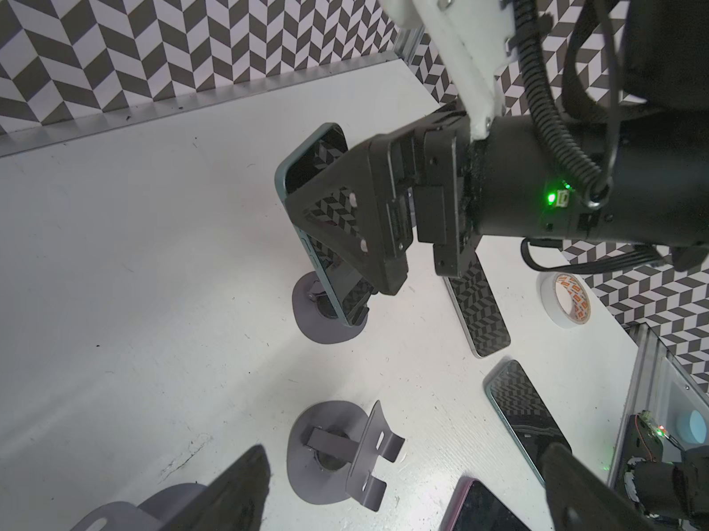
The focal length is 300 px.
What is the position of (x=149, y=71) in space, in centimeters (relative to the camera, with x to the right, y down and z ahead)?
(-21.1, -19.1, 37.2)

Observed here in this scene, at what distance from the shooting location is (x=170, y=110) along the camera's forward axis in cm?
39.7

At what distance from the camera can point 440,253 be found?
140 mm

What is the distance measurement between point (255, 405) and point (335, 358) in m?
0.08

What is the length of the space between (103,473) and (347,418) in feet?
0.61

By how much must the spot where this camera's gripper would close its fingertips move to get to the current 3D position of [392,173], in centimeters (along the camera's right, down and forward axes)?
(0.4, -9.4, 4.0)

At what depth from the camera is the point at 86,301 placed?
287 mm

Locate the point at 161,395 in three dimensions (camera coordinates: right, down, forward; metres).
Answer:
(-0.158, 0.103, 0.270)

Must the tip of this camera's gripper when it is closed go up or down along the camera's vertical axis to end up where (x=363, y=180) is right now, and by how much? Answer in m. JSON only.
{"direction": "up", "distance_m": 0.093}

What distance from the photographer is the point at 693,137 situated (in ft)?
0.31

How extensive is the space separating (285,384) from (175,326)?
0.11 meters

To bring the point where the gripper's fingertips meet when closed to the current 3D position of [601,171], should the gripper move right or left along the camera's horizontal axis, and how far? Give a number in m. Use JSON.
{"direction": "right", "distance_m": 0.082}

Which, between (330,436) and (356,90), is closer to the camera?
(330,436)

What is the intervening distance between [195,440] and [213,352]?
68mm

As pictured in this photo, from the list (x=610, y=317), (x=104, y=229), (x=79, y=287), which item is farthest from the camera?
(x=610, y=317)

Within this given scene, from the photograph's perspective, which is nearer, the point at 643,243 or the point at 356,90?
the point at 643,243

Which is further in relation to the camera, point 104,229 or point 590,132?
point 104,229

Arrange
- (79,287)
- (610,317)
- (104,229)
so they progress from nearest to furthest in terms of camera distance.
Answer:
(79,287) < (104,229) < (610,317)

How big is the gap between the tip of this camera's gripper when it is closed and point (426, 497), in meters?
0.26

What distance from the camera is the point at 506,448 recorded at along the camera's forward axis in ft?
1.08

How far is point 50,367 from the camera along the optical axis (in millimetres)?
261

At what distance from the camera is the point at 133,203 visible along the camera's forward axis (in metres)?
0.34

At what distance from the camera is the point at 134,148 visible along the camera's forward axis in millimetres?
361

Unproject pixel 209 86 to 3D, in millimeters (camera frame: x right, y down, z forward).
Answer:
(-177, -209, 428)

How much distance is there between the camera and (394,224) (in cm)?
13.8

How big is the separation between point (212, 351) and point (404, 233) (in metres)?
0.23

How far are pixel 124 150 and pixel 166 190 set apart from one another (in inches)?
2.22
